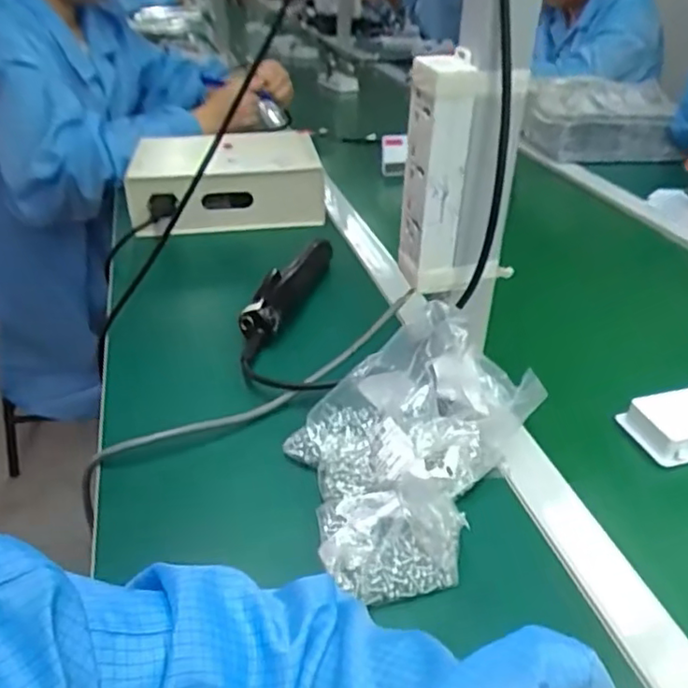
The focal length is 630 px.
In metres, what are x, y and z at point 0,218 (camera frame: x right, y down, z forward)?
(-0.681, -0.249, 1.257)

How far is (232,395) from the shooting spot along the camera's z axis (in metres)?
0.678

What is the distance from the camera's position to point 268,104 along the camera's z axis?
123.1cm

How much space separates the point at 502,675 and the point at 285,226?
29.82 inches

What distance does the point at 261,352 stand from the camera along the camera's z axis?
0.623 meters

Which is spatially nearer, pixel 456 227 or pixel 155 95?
pixel 456 227

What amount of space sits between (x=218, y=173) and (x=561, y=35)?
4.800 feet

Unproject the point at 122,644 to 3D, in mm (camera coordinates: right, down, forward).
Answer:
(-86, 117, 247)

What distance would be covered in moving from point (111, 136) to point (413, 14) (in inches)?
78.24

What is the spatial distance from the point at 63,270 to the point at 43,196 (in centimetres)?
26.3

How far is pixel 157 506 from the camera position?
48.7 cm

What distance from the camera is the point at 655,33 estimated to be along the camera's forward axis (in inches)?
68.86

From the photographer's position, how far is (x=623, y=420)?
0.556m

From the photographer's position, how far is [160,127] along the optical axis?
41.28 inches

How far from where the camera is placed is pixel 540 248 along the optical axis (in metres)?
1.256

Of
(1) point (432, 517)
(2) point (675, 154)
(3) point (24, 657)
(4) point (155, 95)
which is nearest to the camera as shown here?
(3) point (24, 657)

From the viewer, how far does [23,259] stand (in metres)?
1.319

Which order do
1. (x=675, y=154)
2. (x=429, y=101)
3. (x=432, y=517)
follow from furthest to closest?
(x=675, y=154) > (x=429, y=101) > (x=432, y=517)

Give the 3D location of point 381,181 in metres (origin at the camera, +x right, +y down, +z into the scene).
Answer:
(0.068, -0.293, 1.146)

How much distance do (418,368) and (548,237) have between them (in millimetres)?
876

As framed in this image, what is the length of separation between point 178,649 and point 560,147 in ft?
3.810

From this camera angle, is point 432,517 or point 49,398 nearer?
point 432,517

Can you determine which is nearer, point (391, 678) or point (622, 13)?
point (391, 678)
